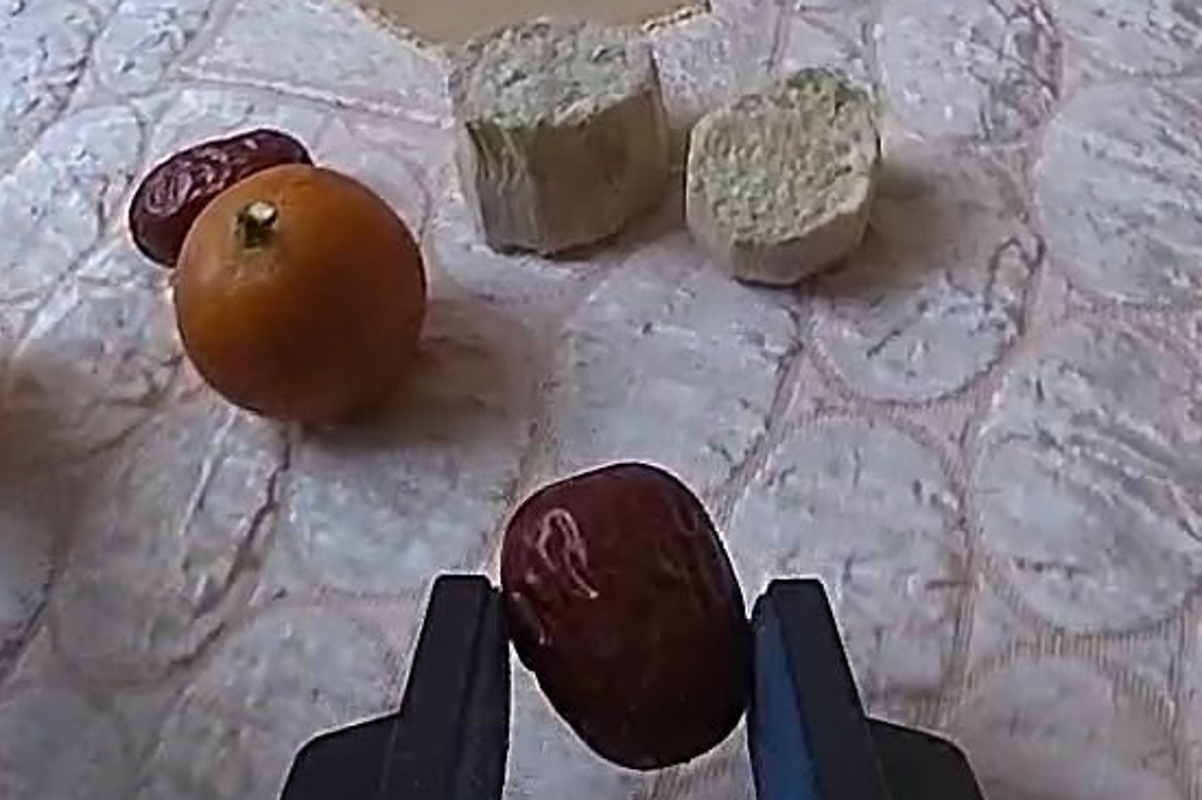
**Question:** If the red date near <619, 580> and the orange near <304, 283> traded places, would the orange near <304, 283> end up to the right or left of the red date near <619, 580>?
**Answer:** right

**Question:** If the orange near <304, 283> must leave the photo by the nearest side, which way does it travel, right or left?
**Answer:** left

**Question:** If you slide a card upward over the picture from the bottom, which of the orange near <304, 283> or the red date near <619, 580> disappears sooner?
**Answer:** the red date

